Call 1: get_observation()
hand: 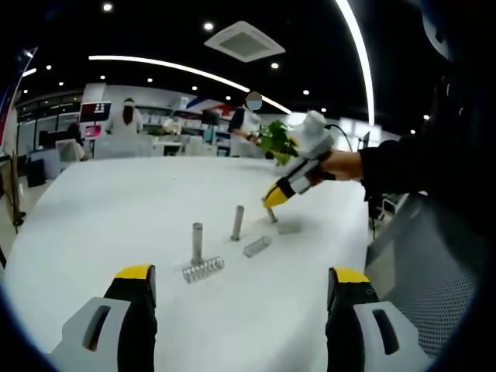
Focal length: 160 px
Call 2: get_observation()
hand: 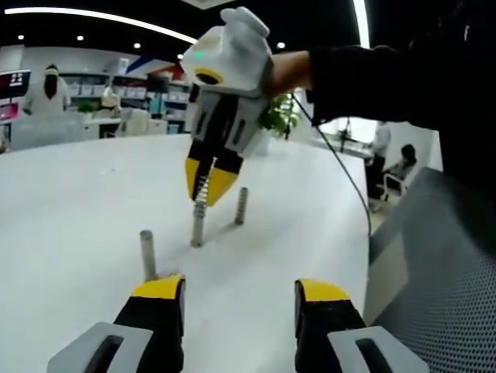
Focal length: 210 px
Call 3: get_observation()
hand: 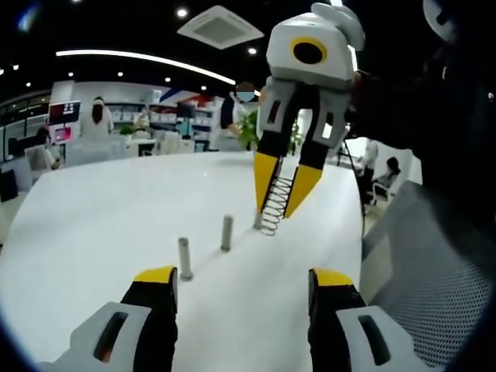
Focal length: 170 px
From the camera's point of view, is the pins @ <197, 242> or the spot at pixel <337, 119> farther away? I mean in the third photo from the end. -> the spot at pixel <337, 119>
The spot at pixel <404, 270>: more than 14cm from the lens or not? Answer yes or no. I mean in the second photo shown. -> yes
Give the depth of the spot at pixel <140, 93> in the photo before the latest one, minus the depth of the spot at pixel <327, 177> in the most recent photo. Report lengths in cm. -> 275.1cm
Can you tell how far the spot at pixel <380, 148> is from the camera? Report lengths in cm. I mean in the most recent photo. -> 315.4cm
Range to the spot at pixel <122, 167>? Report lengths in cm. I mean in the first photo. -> 60.7cm
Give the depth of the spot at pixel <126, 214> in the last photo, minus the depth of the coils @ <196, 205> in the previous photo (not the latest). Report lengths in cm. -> 6.3cm
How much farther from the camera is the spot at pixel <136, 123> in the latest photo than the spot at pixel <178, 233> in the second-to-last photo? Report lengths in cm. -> 281.1cm
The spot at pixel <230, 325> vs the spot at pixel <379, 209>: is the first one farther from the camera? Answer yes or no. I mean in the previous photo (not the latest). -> no
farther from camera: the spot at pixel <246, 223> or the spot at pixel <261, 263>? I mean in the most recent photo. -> the spot at pixel <246, 223>
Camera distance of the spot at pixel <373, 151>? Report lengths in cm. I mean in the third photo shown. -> 298.2cm
